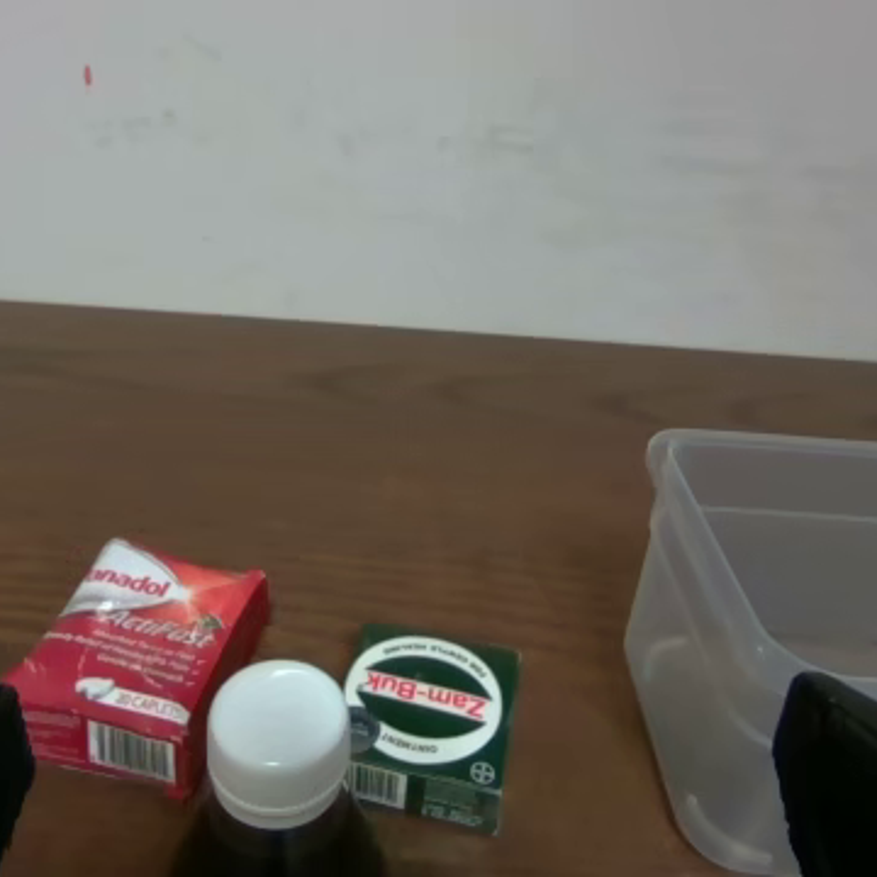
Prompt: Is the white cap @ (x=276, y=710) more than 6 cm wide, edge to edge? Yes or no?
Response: No.

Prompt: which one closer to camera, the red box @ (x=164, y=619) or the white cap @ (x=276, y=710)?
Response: The white cap is closer to the camera.

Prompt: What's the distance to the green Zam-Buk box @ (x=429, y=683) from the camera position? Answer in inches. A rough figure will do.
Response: Somewhere near 11 in.

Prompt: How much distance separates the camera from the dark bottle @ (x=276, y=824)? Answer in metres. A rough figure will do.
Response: The dark bottle @ (x=276, y=824) sits about 0.16 m away.

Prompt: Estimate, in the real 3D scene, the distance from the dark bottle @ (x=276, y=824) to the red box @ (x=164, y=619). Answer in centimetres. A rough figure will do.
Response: ~14 cm

